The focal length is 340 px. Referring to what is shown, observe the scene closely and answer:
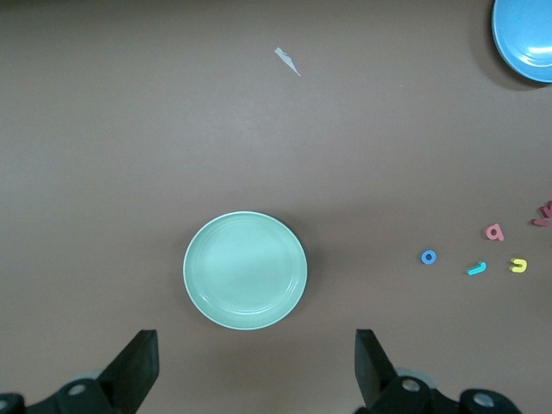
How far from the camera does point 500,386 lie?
0.607m

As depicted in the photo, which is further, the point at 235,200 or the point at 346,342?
the point at 346,342

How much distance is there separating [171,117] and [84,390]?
474mm

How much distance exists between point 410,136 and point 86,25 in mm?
525

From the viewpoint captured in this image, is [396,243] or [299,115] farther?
[396,243]

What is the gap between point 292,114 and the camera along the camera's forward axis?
1.721 ft

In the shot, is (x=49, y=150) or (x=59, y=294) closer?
(x=49, y=150)

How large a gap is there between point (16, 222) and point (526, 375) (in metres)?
0.921

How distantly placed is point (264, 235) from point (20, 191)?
39.4 centimetres

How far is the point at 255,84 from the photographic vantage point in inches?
20.32

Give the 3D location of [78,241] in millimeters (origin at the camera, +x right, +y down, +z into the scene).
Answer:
(-327, 51, 541)

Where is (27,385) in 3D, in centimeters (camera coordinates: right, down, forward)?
(-43.3, 30.0, 57.2)

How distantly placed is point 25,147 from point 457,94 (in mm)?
686

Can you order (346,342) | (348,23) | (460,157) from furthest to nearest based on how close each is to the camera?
(346,342) > (460,157) > (348,23)

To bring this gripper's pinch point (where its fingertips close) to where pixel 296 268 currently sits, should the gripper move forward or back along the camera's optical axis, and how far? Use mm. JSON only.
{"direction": "forward", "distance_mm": 386}

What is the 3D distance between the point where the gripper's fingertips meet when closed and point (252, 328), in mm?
403

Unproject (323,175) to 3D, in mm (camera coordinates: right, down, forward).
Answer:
(73, -57, 540)

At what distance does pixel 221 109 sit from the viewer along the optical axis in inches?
20.46

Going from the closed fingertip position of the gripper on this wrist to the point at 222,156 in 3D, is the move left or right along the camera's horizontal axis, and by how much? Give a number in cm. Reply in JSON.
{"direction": "left", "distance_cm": 7.8}

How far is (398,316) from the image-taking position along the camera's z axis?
0.580 meters

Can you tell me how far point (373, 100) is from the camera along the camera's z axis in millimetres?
526

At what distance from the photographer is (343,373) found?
591 mm

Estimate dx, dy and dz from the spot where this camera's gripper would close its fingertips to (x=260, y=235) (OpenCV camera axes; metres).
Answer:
(-0.020, -0.021, 0.381)

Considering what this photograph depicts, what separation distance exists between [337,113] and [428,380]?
1.635 ft

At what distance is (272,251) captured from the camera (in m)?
0.550

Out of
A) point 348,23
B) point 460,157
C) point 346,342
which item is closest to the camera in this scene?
point 348,23

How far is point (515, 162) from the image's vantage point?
549mm
